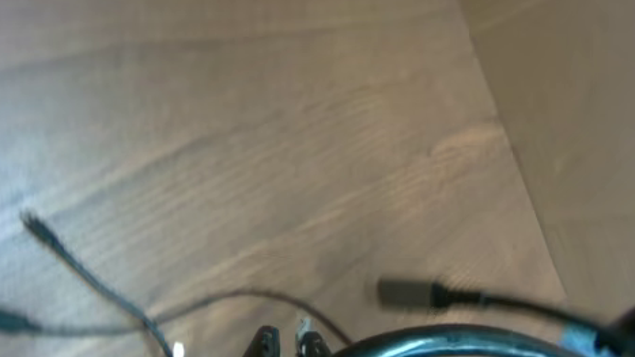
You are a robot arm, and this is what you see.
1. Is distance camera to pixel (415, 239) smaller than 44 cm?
No
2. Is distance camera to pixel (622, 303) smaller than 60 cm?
No
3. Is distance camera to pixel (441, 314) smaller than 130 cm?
Yes
